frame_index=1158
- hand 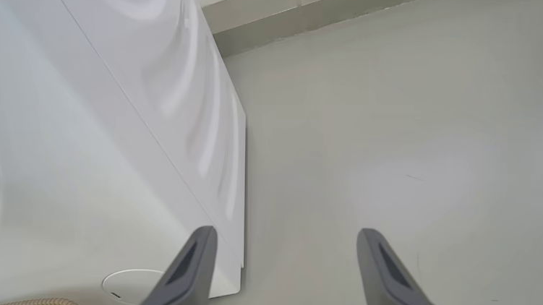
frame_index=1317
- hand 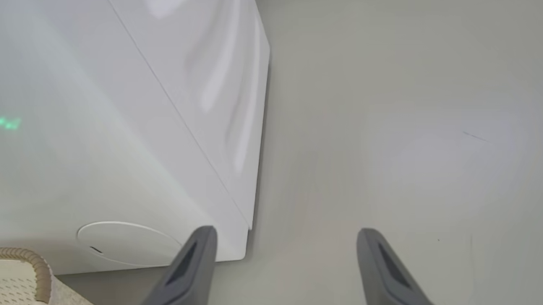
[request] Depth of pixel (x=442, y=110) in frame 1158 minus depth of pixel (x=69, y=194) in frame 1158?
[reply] 29.1 centimeters.
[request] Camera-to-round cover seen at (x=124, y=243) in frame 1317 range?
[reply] The camera is 35.7 centimeters from the round cover seen at (x=124, y=243) in frame 1317.
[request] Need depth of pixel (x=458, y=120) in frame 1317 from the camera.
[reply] Maybe 43.4 centimeters.
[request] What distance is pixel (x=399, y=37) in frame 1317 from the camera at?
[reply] Estimated at 57.6 centimeters.
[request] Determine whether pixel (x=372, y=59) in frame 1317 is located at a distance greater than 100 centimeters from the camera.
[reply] No.
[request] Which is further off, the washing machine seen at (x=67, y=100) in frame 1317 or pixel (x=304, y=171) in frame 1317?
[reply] Pixel (x=304, y=171) in frame 1317 is the farther one.
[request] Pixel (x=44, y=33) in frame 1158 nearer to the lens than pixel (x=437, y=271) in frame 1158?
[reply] Yes.
